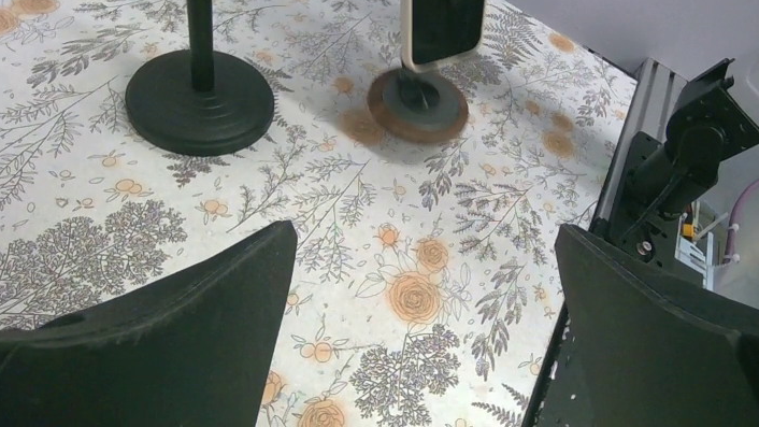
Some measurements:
(1) Do I correct left or right to get aligned with the phone stand at (417, 103)?
Solution: Left
(2) how far in front of the tool tip is the phone stand at (417, 103), along the approach
Solution: 24.1 centimetres
